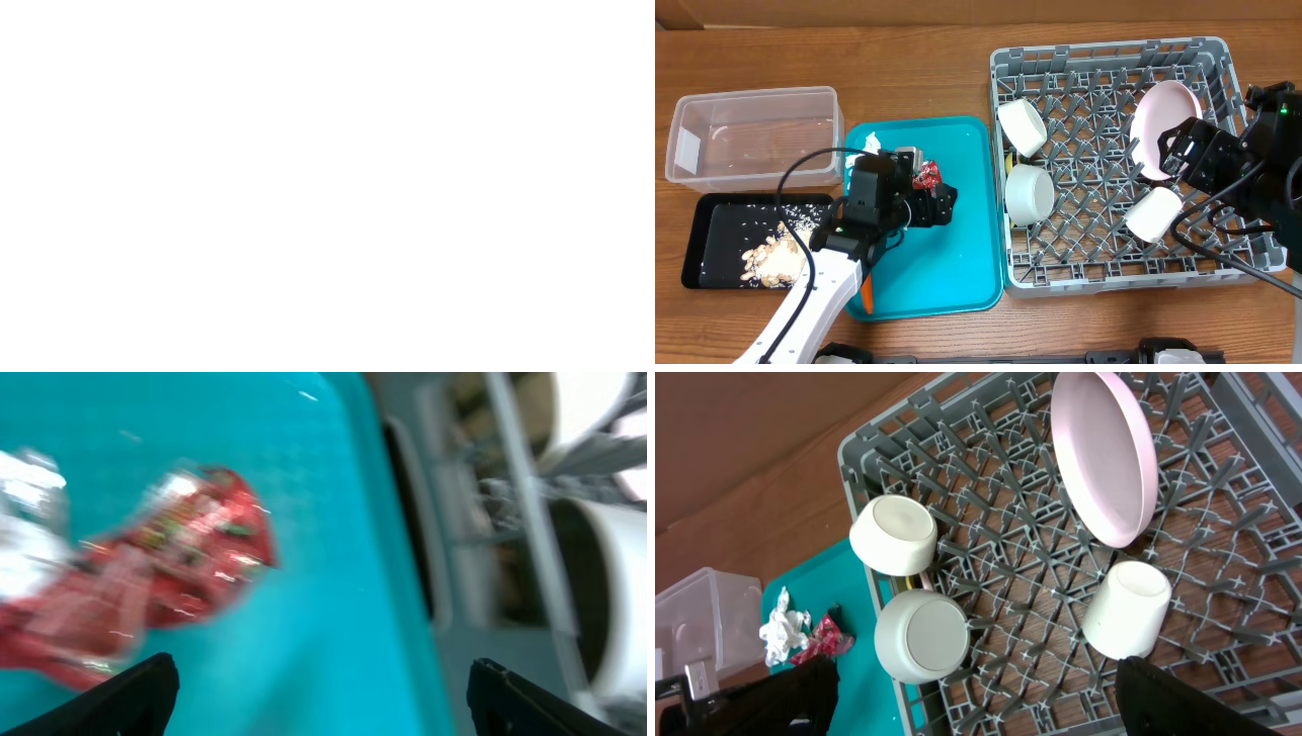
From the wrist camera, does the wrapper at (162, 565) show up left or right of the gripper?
Left.
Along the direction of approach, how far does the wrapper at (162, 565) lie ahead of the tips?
About 5.5 centimetres.
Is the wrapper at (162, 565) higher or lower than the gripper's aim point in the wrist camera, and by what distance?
Up 0.6 centimetres.
